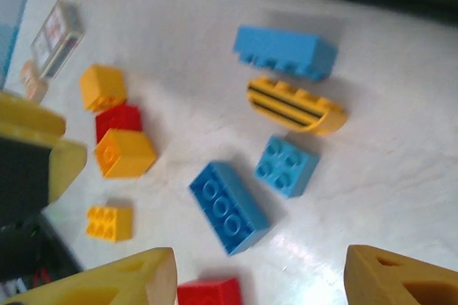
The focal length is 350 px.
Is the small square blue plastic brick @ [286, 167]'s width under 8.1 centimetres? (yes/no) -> yes
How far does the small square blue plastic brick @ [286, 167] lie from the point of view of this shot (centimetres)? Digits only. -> 22.3
